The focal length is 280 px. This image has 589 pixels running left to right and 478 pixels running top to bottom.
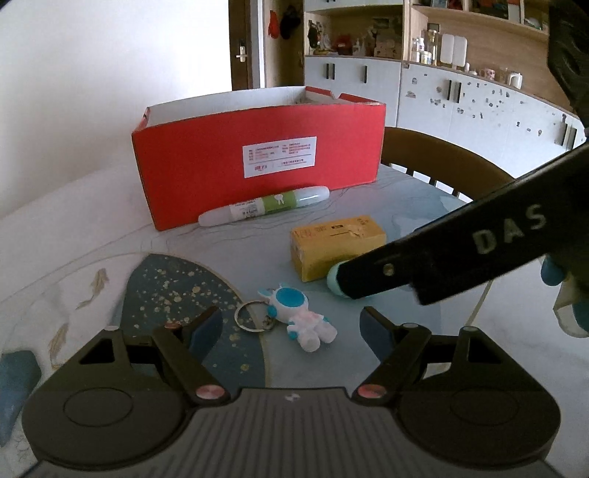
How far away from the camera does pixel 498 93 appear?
1063 mm

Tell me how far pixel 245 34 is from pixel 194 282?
304.3cm

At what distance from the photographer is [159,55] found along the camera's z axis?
0.816 meters

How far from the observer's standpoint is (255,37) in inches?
87.18

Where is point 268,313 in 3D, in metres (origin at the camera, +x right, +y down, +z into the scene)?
(-0.015, 0.046, 0.178)

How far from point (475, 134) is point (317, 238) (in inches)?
67.16

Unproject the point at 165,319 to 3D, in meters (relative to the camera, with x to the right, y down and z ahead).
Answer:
(-0.087, 0.052, 0.171)

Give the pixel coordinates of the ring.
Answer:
[250, 317]

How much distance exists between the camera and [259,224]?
0.860 feet

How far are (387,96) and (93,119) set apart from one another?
1.779 m

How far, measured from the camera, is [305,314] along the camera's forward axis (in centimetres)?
15.9

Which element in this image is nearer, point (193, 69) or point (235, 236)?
point (235, 236)

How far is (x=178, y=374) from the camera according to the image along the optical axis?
65 millimetres

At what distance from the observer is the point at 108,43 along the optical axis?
646 mm

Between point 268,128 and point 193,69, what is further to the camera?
point 193,69

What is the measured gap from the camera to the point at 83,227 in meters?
0.268

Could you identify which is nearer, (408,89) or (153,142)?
(153,142)

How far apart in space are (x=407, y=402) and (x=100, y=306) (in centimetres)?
21.8
